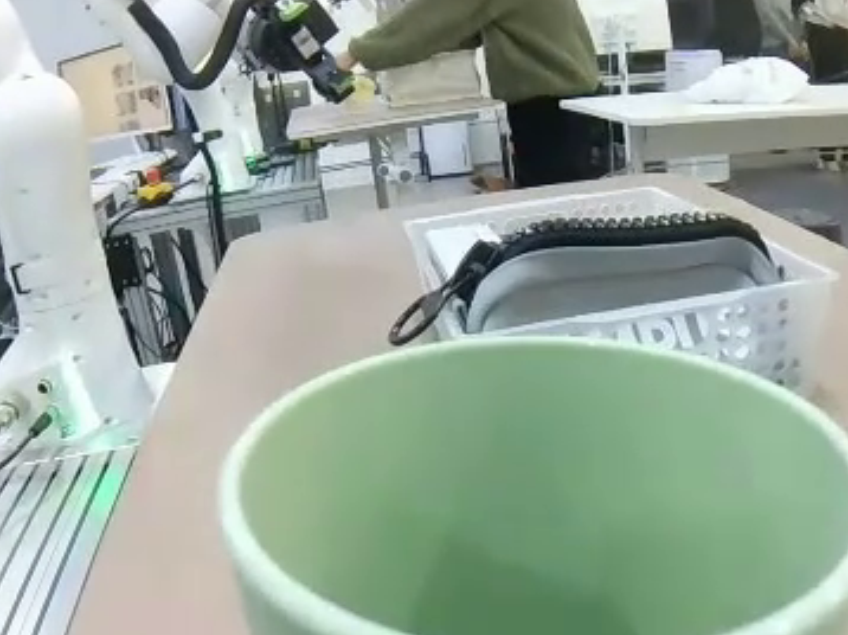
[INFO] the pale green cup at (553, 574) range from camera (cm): 14.3
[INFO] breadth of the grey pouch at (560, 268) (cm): 5.1
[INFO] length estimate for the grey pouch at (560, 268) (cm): 18.7
